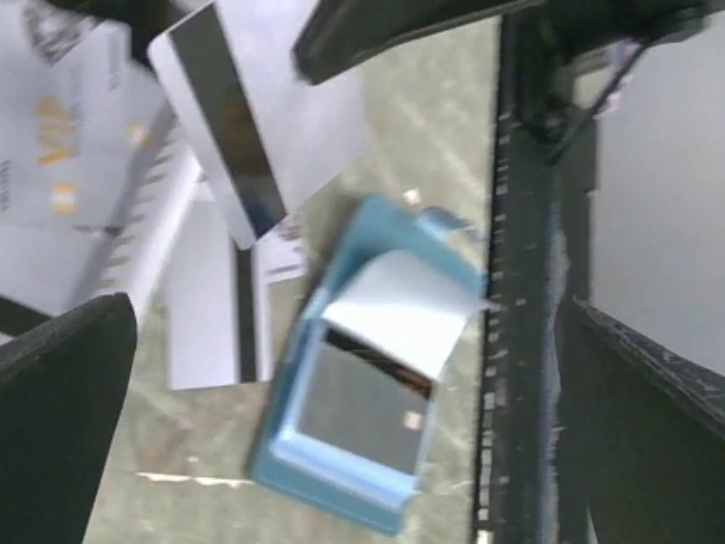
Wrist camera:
1. How far back from the lens is the striped card near (258, 127)? No need to be exact.
The distance between the lens and the striped card near (258, 127) is 0.19 metres.
2. Measure the straight-line distance from the striped card near (258, 127) to pixel (700, 178). No need to be exact.
Taking depth into account, the striped card near (258, 127) and pixel (700, 178) are 0.69 metres apart.
3. Checking: how far is pixel (106, 4) from my camera right now? No need to be exact.
Relative to the camera, pixel (106, 4) sits at a depth of 0.30 metres.
4. Pixel (667, 106): how much farther than pixel (200, 84)? No need to be exact.
From the camera, pixel (667, 106) is more distant than pixel (200, 84) by 0.56 metres.
5. What distance separates pixel (521, 157) from the camera? No need to be exact.
Measured from the camera, pixel (521, 157) is 0.53 metres away.
